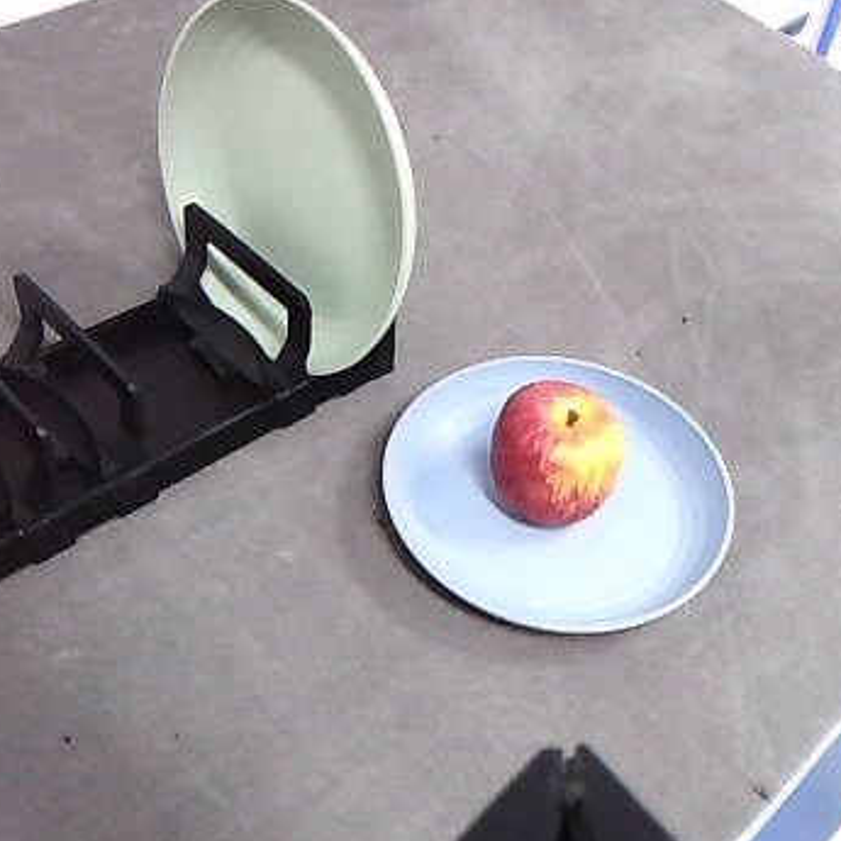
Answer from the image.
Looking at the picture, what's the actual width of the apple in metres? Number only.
0.072
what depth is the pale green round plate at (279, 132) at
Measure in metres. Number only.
0.609
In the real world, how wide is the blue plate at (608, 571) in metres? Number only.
0.196
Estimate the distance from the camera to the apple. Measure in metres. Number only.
0.583
